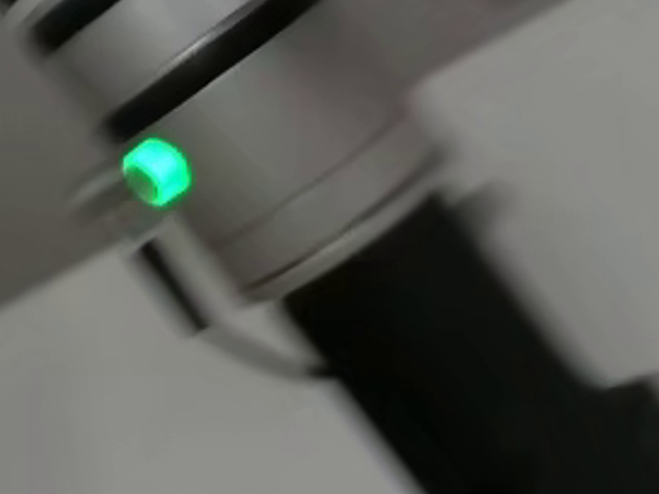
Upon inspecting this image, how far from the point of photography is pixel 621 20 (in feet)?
2.348

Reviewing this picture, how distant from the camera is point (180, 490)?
58.4cm

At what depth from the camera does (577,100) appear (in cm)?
67.5

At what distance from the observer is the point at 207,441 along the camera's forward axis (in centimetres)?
60.0

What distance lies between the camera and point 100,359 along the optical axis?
677 mm

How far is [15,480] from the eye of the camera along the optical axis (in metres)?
0.633

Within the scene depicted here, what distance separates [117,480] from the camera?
1.981ft

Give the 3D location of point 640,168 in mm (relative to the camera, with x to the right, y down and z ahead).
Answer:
(127, -32, 615)

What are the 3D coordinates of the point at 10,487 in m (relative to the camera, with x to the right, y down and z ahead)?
(-0.138, 0.105, 0.630)

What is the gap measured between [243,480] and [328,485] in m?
0.039

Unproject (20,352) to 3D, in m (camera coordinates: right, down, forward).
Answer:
(-0.151, 0.052, 0.707)

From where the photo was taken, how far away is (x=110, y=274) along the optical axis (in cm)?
72.9

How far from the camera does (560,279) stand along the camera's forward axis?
57.9cm
